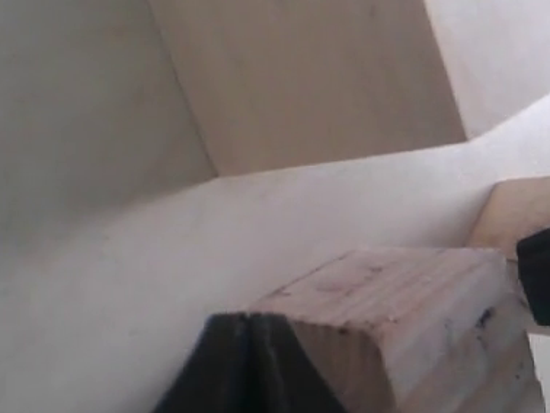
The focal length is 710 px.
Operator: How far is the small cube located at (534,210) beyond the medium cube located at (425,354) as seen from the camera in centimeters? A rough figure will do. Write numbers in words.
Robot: Eight centimetres
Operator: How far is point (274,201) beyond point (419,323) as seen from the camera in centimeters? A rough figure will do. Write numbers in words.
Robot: Four centimetres
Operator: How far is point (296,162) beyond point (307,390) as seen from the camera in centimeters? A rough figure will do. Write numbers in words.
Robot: Seven centimetres
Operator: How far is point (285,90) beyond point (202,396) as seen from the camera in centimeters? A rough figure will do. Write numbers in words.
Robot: Six centimetres
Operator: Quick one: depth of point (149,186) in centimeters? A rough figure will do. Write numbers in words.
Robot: Seventeen centimetres
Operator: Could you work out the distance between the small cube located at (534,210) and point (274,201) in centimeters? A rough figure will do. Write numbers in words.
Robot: Ten centimetres
